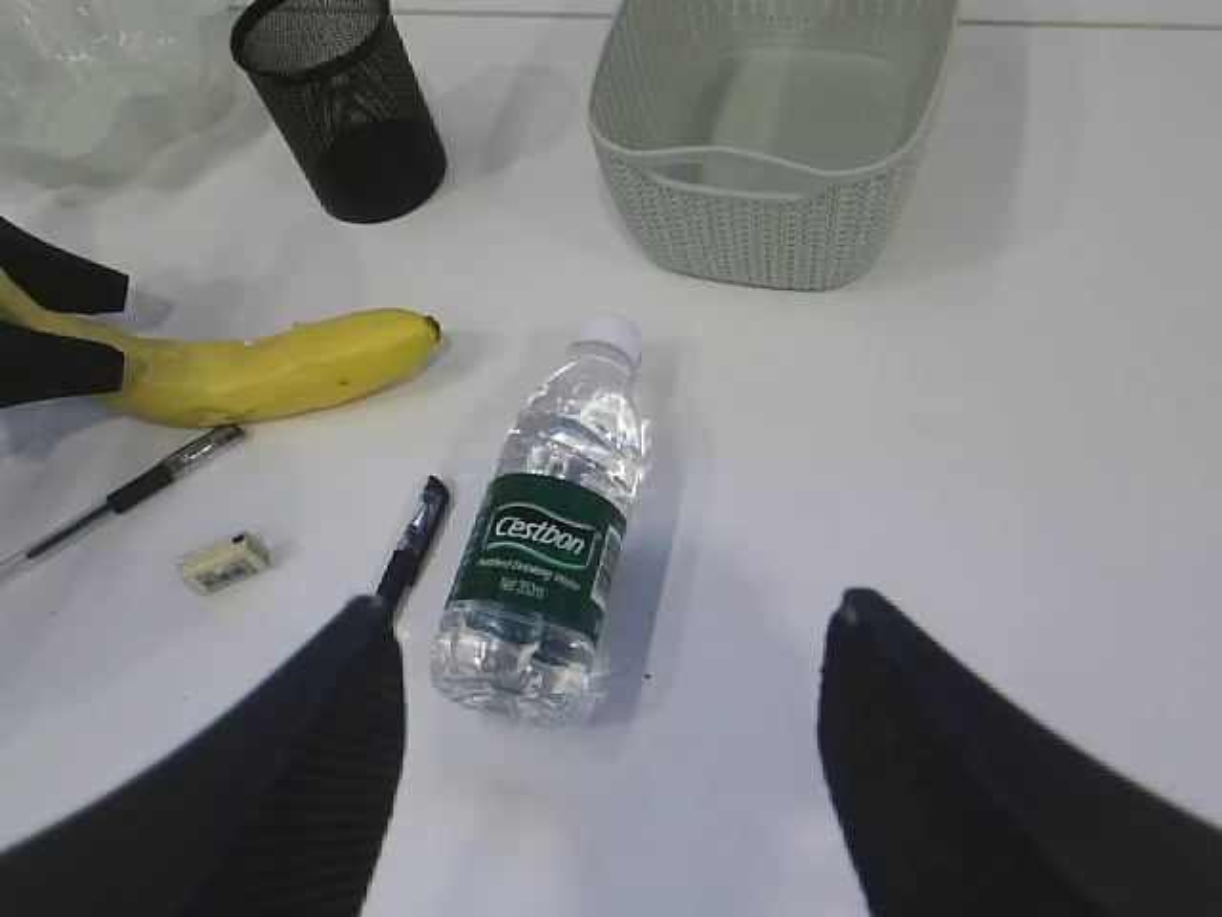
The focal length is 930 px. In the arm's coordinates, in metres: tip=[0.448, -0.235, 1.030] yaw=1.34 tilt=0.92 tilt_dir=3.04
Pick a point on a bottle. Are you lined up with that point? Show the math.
Bottle: at (516, 648)
Spot straight below the gripper: (710, 807)
Gap right in the picture ≈ -0.063 m
Gap up in the picture ≈ 0.051 m
Picture right, in the arm's axes = (cos(yaw), sin(yaw)) = (cos(1.34), sin(1.34)) = (0.229, 0.973)
Picture up, in the arm's axes = (-sin(yaw), cos(yaw)) = (-0.973, 0.229)
Move = gap right · picture right + gap up · picture up = -0.063 · (0.229, 0.973) + 0.051 · (-0.973, 0.229) = (-0.064, -0.050) m
New position = tip + move = (0.448, -0.235) + (-0.064, -0.050) = (0.384, -0.285) m
Distance to move = √((-0.064)² + (-0.050)²) = 0.081 m
Lined up (within 0.02 m)? 0.081 ≥ 0.02, so no
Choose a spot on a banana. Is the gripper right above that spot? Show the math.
Banana: at (180, 383)
Spot straight below the gripper: (710, 807)
Gap right in the picture ≈ -0.236 m
Gap up in the picture ≈ 0.193 m
Picture right, in the arm's axes = (cos(yaw), sin(yaw)) = (cos(1.34), sin(1.34)) = (0.229, 0.973)
Picture up, in the arm's axes = (-sin(yaw), cos(yaw)) = (-0.973, 0.229)
Move = gap right · picture right + gap up · picture up = -0.236 · (0.229, 0.973) + 0.193 · (-0.973, 0.229) = (-0.242, -0.185) m
New position = tip + move = (0.448, -0.235) + (-0.242, -0.185) = (0.206, -0.420) m
Distance to move = √((-0.242)² + (-0.185)²) = 0.305 m
Lined up (within 0.02 m)? 0.305 ≥ 0.02, so no
